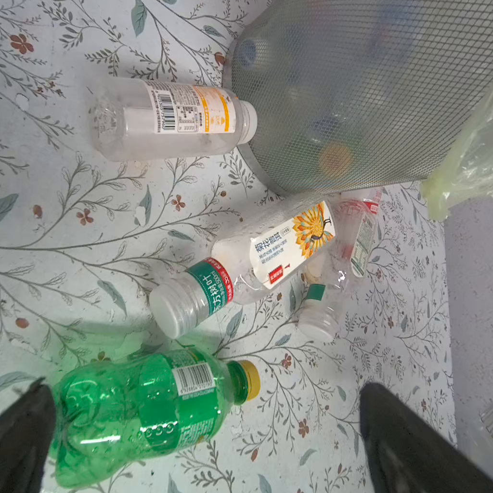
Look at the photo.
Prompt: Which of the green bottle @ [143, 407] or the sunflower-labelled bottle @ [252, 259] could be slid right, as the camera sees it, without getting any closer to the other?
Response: the sunflower-labelled bottle

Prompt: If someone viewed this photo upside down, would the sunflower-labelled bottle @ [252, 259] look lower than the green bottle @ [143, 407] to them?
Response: yes

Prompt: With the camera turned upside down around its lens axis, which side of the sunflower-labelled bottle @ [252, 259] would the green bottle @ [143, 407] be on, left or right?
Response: right

